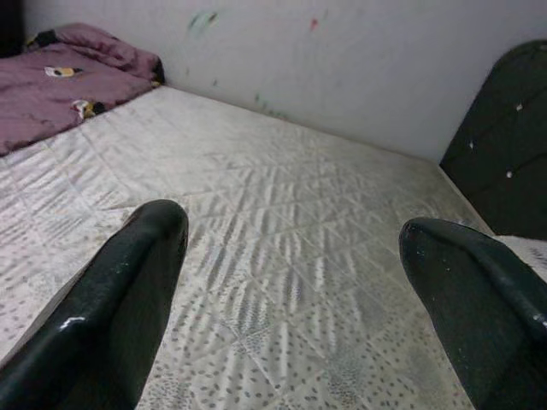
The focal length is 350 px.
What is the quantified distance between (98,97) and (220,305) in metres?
0.849

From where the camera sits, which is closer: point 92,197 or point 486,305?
point 486,305

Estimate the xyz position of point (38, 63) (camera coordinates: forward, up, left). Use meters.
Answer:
(1.183, 0.481, 0.810)

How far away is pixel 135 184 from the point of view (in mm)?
779

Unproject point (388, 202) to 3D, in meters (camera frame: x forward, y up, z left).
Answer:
(1.051, 0.005, -0.338)

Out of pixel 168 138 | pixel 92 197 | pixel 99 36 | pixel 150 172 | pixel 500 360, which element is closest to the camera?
pixel 500 360

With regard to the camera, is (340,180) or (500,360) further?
(340,180)

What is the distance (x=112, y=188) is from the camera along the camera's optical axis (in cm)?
74.8

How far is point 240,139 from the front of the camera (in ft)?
3.797

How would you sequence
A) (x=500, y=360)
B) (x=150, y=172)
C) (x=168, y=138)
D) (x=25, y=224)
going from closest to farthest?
(x=500, y=360) → (x=25, y=224) → (x=150, y=172) → (x=168, y=138)

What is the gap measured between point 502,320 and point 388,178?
1.203m

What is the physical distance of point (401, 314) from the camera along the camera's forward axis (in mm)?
656

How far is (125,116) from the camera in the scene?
3.526 feet

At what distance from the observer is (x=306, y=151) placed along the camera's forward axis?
4.024 ft

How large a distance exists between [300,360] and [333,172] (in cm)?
72.5

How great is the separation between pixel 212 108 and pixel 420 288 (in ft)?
4.424

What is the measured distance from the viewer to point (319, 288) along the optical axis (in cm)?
65.4

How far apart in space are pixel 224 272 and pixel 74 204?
325 millimetres

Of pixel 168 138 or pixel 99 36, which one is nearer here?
pixel 168 138

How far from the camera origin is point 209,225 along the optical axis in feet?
2.383

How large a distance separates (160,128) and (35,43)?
0.726 metres

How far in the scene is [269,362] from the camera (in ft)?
1.626

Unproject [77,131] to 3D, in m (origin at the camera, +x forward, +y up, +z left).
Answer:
(0.914, 0.192, 0.525)
